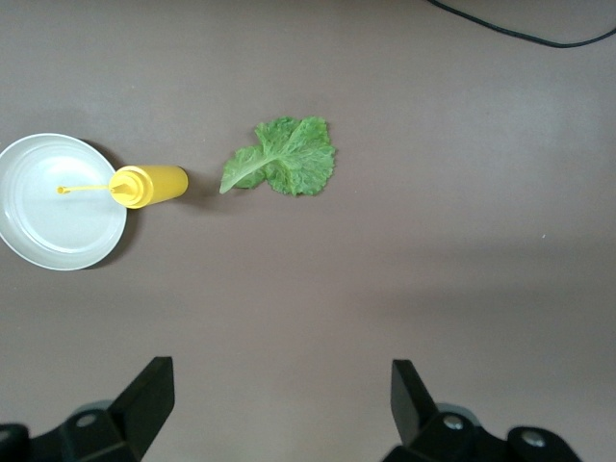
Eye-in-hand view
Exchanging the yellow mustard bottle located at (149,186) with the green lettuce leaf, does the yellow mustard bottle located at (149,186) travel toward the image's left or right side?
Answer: right
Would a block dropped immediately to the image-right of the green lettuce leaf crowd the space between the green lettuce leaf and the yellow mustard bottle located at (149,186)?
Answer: no
